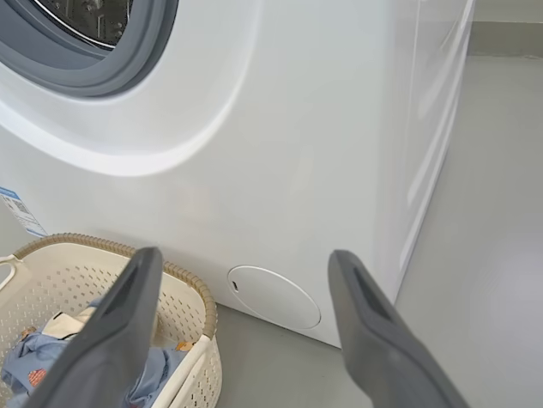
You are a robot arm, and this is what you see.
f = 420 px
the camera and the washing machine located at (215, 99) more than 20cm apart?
yes
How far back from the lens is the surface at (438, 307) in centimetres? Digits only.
49.5
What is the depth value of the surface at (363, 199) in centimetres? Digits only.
28.7
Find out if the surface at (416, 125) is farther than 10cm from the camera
yes
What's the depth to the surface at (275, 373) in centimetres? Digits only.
45.7
